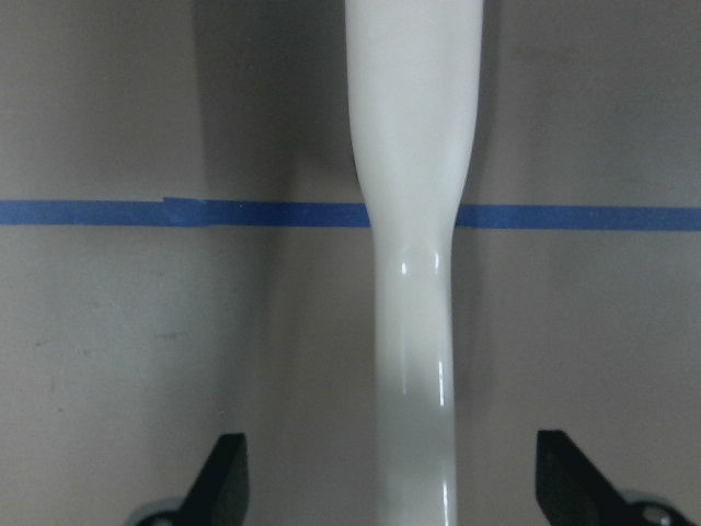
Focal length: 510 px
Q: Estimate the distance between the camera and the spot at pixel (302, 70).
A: Estimated at 19.2cm.
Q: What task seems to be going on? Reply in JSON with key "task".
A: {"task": "a gripper seems to be approaching a long white object, perhaps to grasp it"}
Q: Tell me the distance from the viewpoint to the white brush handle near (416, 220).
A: Estimated at 14.9cm.
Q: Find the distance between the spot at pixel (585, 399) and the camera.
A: About 23.1cm.
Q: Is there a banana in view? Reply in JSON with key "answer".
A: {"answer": "no"}
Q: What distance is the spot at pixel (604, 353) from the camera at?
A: About 22.6cm from the camera.
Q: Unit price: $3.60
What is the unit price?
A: The unit price is $3.60.
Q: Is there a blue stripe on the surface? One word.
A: Yes
